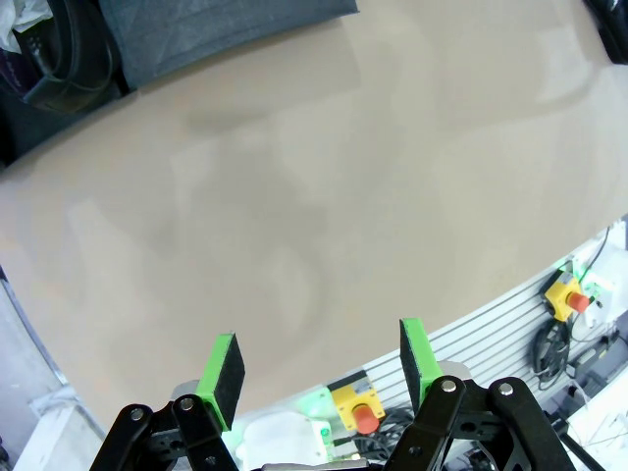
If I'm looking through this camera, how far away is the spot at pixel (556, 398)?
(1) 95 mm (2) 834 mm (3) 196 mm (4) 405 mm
2
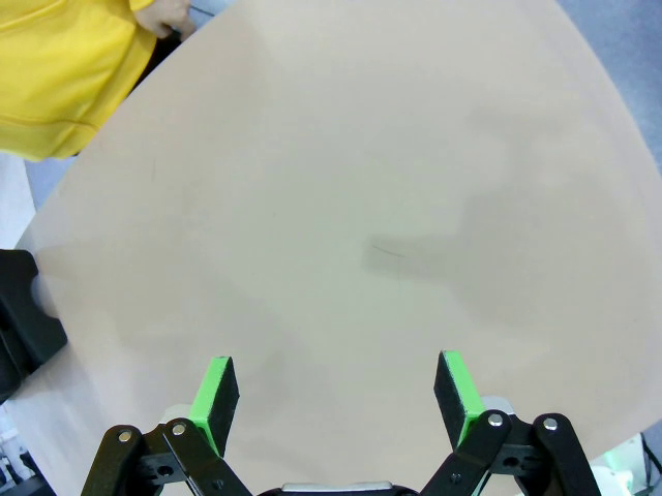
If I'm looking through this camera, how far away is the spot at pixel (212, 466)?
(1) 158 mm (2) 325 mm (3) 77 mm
3
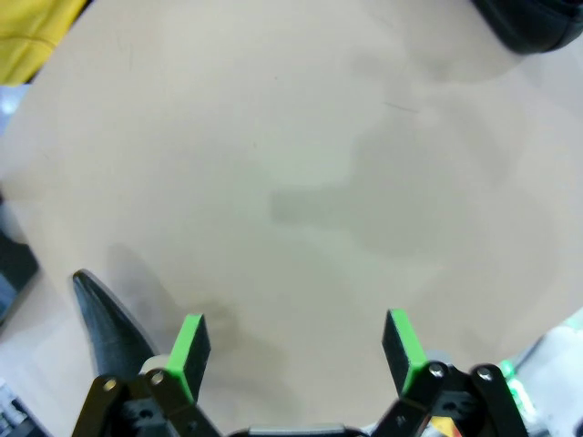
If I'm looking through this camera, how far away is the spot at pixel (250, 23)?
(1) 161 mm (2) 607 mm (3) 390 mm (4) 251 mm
4
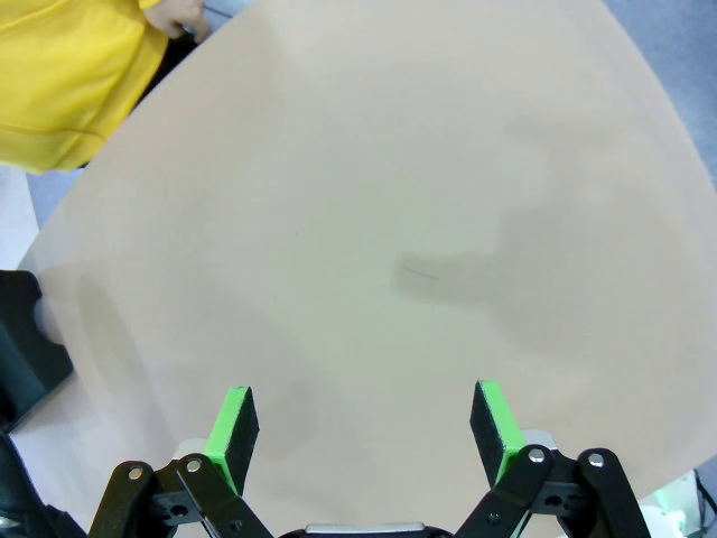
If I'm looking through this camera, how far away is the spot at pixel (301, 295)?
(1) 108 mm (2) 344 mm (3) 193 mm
2
